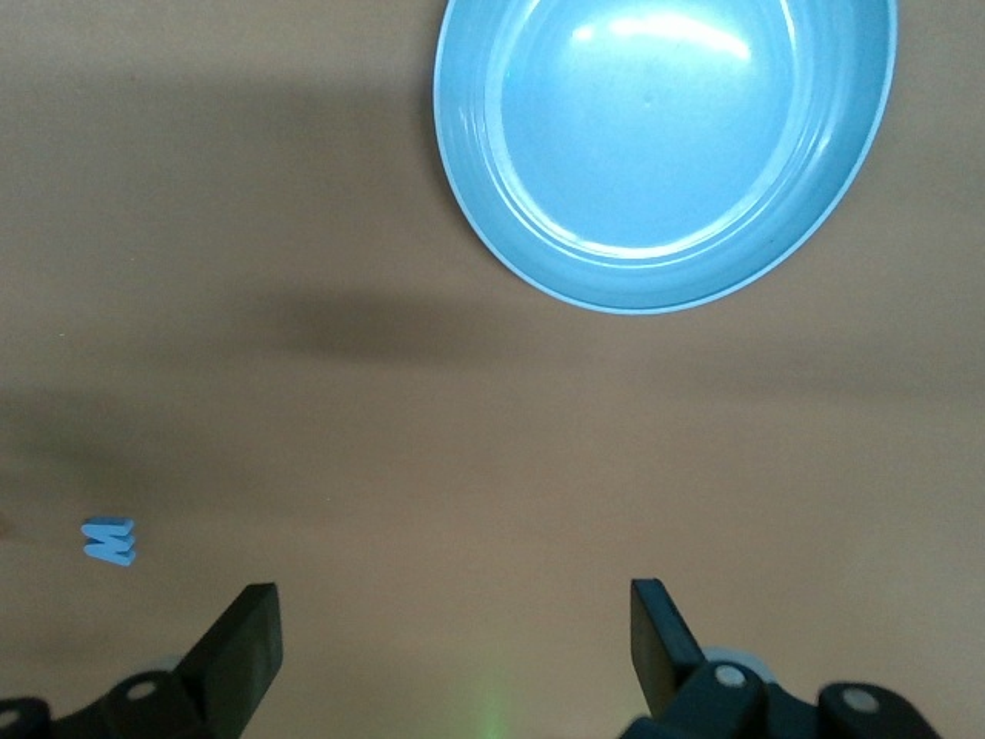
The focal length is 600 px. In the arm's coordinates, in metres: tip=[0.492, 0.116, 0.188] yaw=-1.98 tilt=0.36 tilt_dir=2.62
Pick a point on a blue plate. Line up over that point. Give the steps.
Blue plate: at (644, 153)
Where the gripper would land: (486, 321)
Error right in the image ≈ 0.078 m
Error up in the image ≈ 0.088 m
Image right, in the arm's axes = (cos(yaw), sin(yaw)) = (cos(-1.98), sin(-1.98)) = (-0.398, -0.917)
Image up, in the arm's axes = (-sin(yaw), cos(yaw)) = (0.917, -0.398)
Move = error right × image right + error up × image up = 0.078 × (-0.398, -0.917) + 0.088 × (0.917, -0.398) = (0.050, -0.107) m
New position = tip + move = (0.492, 0.116) + (0.050, -0.107) = (0.542, 0.009) m
Length of the move = √(0.050² + (-0.107)²) = 0.118 m
Already lined up (within 0.02 m)? 0.118 ≥ 0.02, so no
